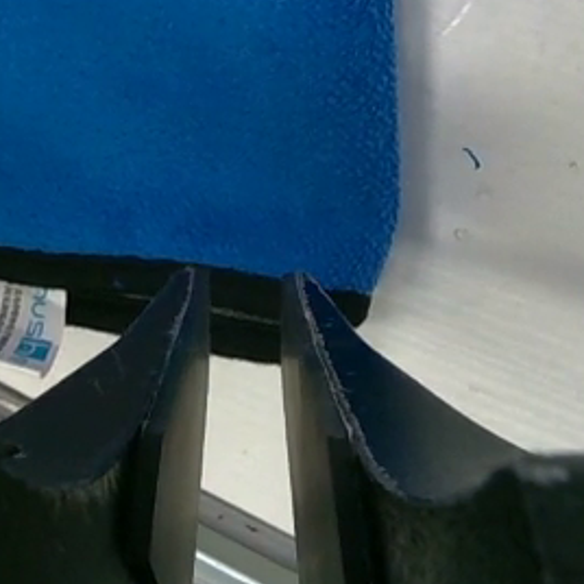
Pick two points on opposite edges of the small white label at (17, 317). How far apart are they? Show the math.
Actual span: about 1.8 cm
Opposite edges: (4, 362), (27, 289)
Span in pixels = sqrt((27 - 4)^2 + (362 - 289)^2) = 77 px
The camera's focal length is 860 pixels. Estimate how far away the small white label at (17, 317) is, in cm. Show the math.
Distance = focal length * actual span / span in pixels = 860 * 1.8 / 77 = 20.1 cm
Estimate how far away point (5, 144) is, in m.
0.200
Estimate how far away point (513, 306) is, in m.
0.184
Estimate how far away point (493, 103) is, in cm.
16.9
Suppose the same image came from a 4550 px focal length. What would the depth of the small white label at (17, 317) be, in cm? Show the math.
Distance = focal length * actual span / span in pixels = 4550 * 1.8 / 77 = 106.4 cm
